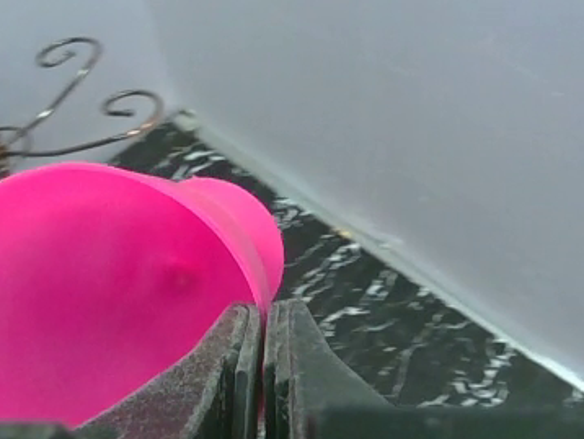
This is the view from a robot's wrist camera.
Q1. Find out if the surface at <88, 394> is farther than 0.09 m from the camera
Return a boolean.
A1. True

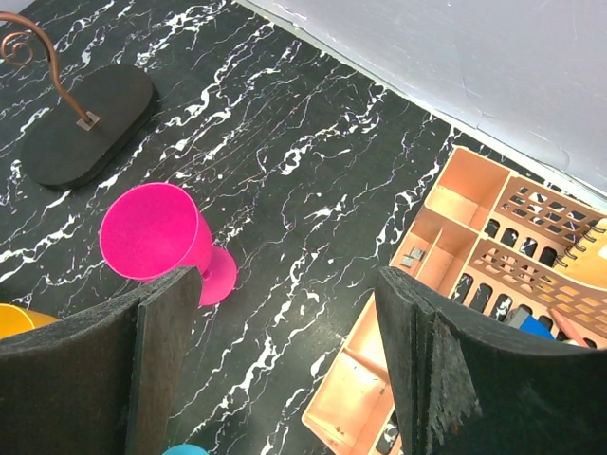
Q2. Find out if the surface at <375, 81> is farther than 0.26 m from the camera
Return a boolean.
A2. True

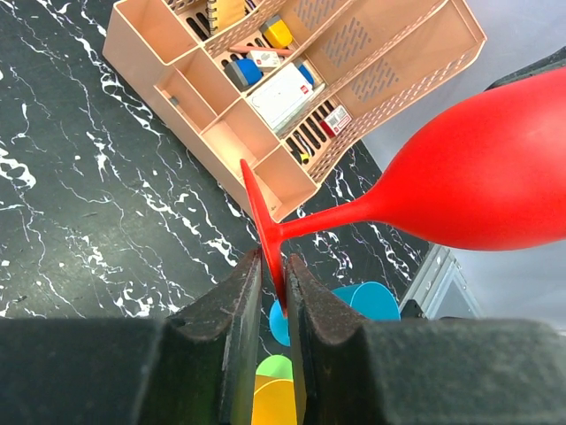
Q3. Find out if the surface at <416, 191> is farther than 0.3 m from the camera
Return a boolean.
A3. False

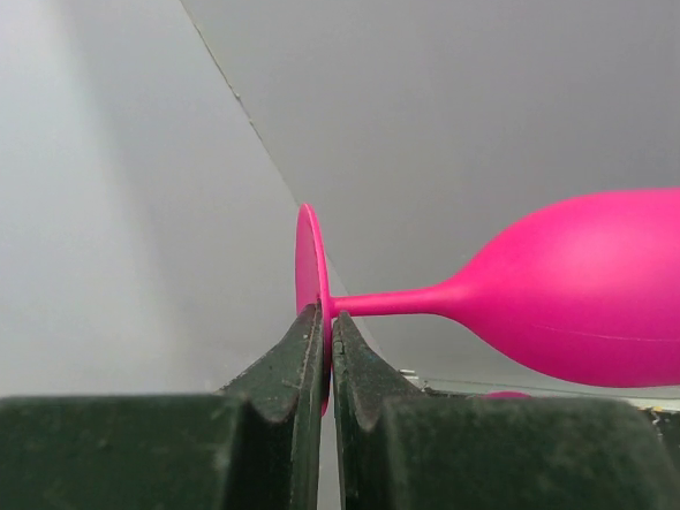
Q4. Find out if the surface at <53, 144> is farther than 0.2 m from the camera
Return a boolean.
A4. True

